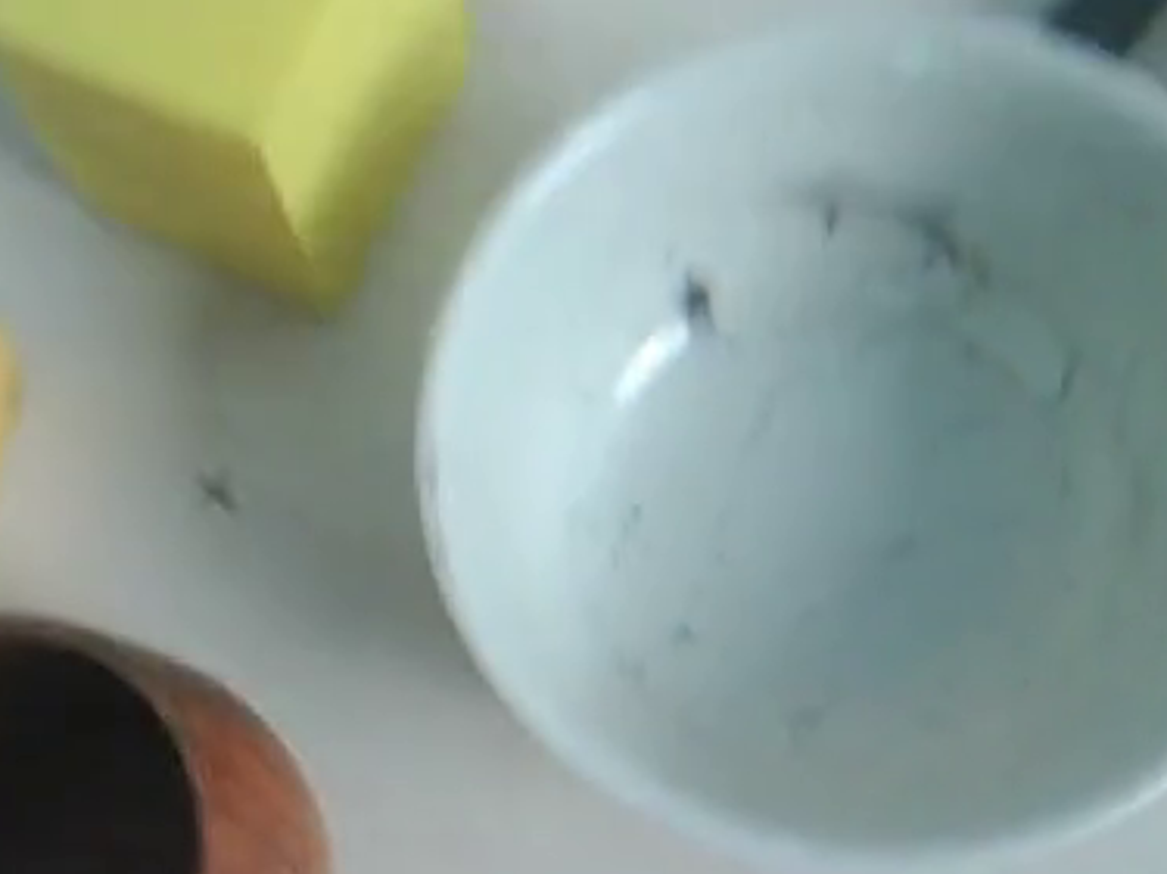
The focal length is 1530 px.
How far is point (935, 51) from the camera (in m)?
0.232
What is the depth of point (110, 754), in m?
0.278
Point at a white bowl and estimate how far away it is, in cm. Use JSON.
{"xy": [885, 412], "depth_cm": 26.6}
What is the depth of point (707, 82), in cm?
23.9
